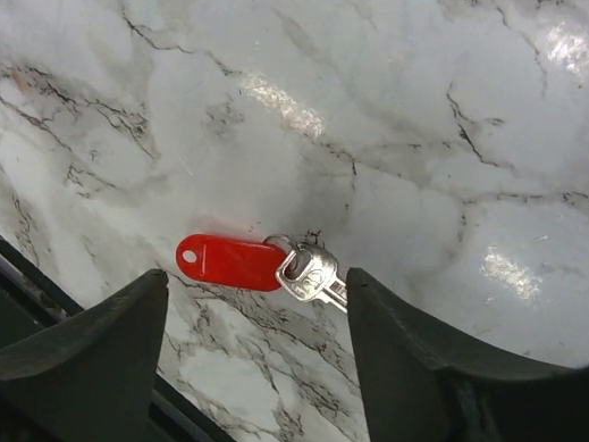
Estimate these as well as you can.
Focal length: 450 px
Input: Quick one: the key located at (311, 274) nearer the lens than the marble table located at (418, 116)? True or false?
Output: False.
